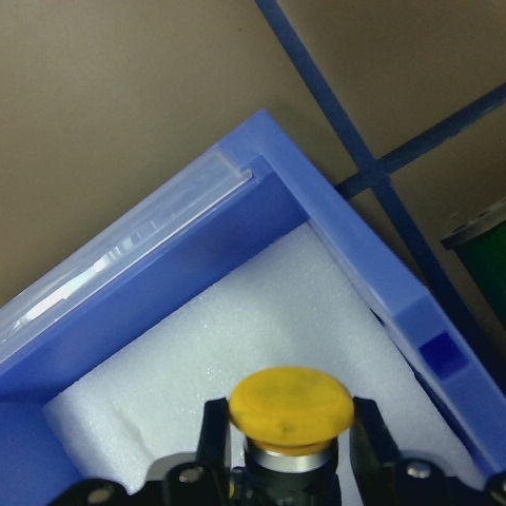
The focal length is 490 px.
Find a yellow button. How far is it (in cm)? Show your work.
Position in the image: (291, 410)
Edges: (231, 418), (352, 403)
Apparent span = sqrt((352 - 231)^2 + (418 - 403)^2) = 122 px
True span: about 3.8 cm
Depth = focal length * true span / apparent span = 490 * 3.8 / 122 = 15.3 cm
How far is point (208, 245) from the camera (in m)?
0.216
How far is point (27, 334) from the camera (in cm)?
21.6
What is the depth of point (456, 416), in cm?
13.4
